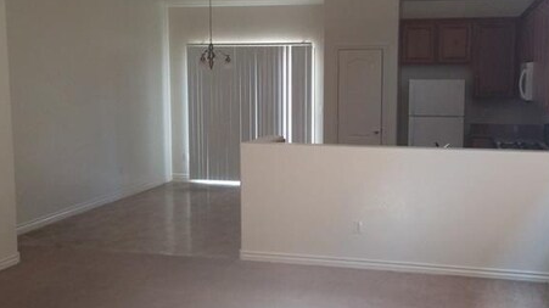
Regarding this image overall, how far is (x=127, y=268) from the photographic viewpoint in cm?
460

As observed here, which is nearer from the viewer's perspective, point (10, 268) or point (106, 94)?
point (10, 268)

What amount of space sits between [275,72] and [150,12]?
1.96 m

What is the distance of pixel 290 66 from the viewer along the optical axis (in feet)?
26.0

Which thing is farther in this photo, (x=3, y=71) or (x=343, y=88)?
(x=343, y=88)

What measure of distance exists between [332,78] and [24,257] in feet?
13.0

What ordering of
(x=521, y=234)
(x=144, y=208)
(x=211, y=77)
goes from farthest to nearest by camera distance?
(x=211, y=77) > (x=144, y=208) > (x=521, y=234)

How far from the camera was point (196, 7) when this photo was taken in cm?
832

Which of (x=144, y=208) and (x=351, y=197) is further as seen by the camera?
(x=144, y=208)

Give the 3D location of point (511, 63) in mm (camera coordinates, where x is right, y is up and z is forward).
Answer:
(2893, 1098, 6681)

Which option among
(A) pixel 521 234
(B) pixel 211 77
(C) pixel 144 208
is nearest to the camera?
(A) pixel 521 234

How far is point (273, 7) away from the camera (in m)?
7.95

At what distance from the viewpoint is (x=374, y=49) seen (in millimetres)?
6799

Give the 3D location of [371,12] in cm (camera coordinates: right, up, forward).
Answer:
(119, 172, 676)

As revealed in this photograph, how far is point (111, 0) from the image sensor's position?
23.3 ft

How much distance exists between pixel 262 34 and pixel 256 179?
12.6 ft

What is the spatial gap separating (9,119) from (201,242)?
6.36ft

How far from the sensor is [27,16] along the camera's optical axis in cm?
575

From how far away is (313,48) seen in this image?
7.81 meters

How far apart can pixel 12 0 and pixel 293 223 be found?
348 centimetres

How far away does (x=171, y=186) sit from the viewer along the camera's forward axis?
329 inches

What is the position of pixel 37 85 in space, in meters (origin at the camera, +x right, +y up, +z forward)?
(-2.43, 0.70, 5.93)

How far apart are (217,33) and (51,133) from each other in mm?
2996
